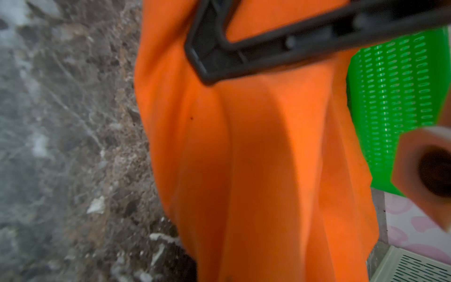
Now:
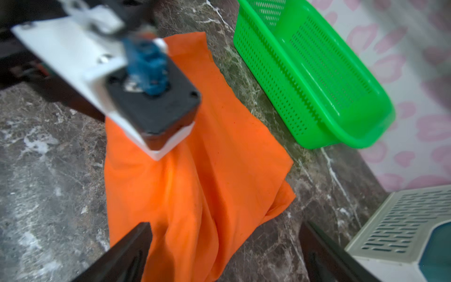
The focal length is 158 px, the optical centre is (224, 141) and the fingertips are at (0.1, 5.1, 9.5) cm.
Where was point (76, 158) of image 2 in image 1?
[97, 77]
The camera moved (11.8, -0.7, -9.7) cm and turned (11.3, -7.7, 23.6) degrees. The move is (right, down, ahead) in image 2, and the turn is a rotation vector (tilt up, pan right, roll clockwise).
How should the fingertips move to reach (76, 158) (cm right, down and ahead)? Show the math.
Same point in image 1: (97, 77)
Lens distortion: small
With the camera's turn undone = (97, 77) rotated by (-11.3, 7.7, -23.6) degrees = (124, 159)
Disparity in x = 124 - 76 = 48 px
Pixels from centre = 124 - 224 = -100 px
Depth = (focal length * move right - pixels from centre * move ahead) / disparity = (158 * 11.8 - (-100) * (-9.7)) / 48 = (1864.4 - 970) / 48 = 894.4 / 48 = 18.6 cm
Right of the camera = (x - centre x) * depth / focal length = (76 - 224) * 18.6 / 158 = -17.4 cm
Down from the camera = (y - centre y) * depth / focal length = (158 - 141) * 18.6 / 158 = 2.0 cm
Offset = (right, down, depth) - fingertips = (-17.4, 2.0, 18.6) - (0.1, 5.1, 9.5) = (-17.5, -3.1, 9.1) cm
If I closed now, would that point be between the fingertips? no
